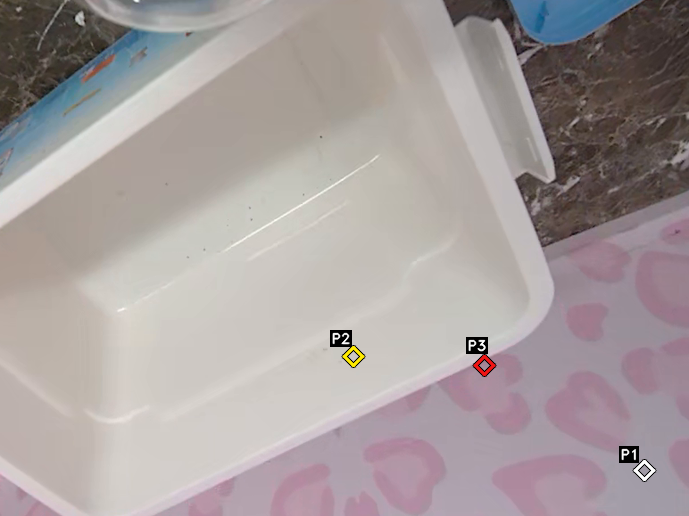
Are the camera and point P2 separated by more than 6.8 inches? Yep
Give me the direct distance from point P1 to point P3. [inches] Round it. Just about 5 inches.
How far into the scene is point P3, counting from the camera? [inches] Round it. Looks like 23 inches.
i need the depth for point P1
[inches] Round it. It's roughly 20 inches from the lens.
